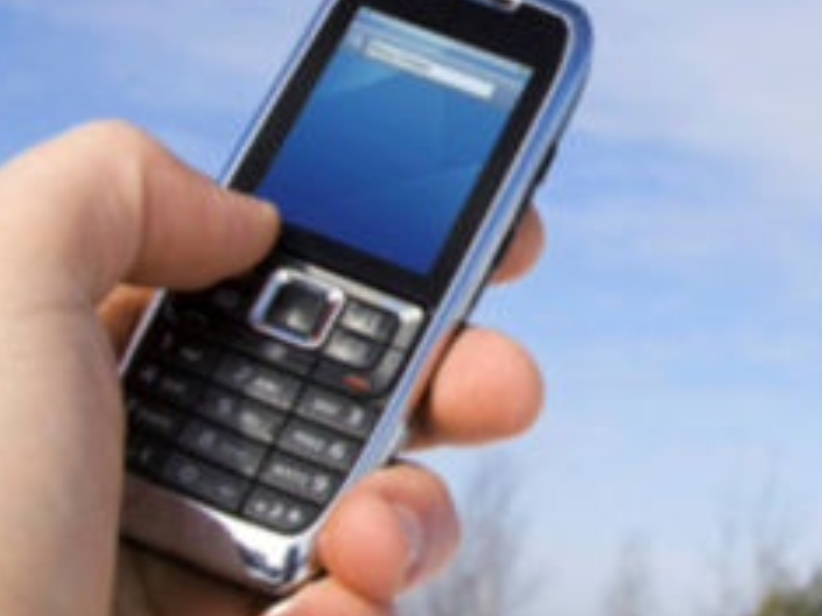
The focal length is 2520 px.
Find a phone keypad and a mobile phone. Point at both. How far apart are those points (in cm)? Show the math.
Phone keypad: pixel (260, 400), depth ≈ 41.5 cm
Mobile phone: pixel (348, 257), depth ≈ 42.9 cm
Offset in the image plane ≈ 2.6 cm
Depth offset = 42.9 - 41.5 = 1.4 cm
Total distance = sqrt(offset in the image plane^2 + depth offset^2) = sqrt(2.6^2 + 1.4^2) = 3.0 cm
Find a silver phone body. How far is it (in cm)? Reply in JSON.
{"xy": [438, 327], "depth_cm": 42.8}
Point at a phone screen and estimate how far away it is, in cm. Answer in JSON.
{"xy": [393, 138], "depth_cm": 44.0}
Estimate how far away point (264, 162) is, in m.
0.434
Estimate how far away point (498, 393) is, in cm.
44.0
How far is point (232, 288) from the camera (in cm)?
42.1
